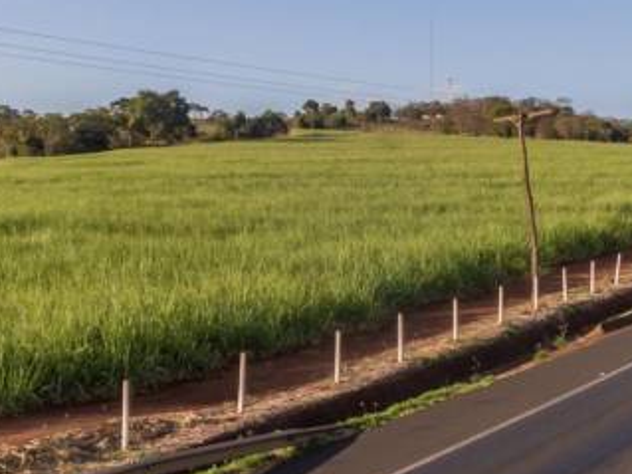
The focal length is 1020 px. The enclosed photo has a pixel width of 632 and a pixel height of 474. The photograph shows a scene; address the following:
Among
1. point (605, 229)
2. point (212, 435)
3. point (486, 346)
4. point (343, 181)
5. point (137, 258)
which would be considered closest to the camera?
point (212, 435)

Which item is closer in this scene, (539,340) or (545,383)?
(545,383)

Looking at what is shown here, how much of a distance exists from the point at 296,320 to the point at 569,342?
23.4 feet

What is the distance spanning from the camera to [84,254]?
28876mm

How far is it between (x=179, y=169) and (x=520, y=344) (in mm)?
49289

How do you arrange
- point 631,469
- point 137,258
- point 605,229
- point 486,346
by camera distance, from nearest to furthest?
point 631,469 < point 486,346 < point 137,258 < point 605,229

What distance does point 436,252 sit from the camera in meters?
31.4

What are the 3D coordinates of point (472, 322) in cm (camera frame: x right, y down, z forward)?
(409, 222, 2621)

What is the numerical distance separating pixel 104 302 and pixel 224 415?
5.52m

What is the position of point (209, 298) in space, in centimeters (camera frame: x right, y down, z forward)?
(-232, 135, 2246)

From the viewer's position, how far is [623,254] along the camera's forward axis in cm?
4095

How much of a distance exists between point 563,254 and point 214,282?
17.4 meters

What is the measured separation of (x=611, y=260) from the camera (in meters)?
39.3

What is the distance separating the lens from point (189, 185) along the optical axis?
5769 cm

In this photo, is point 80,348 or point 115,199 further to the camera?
point 115,199

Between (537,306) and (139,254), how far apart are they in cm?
1131

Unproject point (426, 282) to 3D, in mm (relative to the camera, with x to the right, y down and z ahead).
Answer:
(3202, 1307, 28914)

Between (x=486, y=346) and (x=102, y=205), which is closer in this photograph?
(x=486, y=346)

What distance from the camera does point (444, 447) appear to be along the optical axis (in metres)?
14.7

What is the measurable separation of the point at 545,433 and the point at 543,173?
6192 centimetres

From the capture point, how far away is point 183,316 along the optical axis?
68.7 feet

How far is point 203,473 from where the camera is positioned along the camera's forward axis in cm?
1382

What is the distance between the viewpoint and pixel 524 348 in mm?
24057
